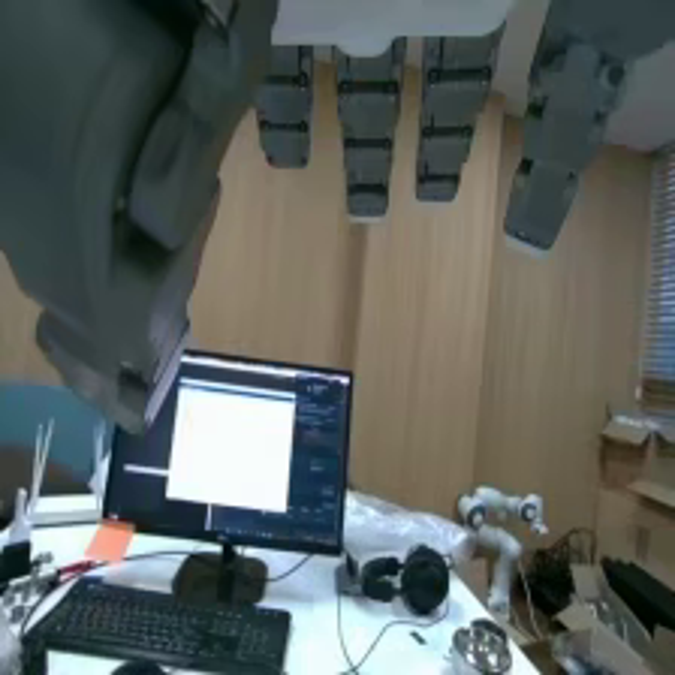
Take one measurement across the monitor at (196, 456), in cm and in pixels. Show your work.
Physical span: about 54.5 cm
Endpoints: (112, 445), (345, 476)
Apparent span = sqrt((345 - 112)^2 + (476 - 445)^2) = 235 px
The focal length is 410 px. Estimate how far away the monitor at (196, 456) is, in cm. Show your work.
Distance from the camera = focal length * physical span / apparent span = 410 * 54.5 / 235 = 95.1 cm
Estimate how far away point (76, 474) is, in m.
2.068
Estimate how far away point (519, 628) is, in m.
2.588
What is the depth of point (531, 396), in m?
3.127
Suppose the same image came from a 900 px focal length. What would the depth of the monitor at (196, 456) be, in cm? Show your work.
Distance from the camera = focal length * physical span / apparent span = 900 * 54.5 / 235 = 208.7 cm
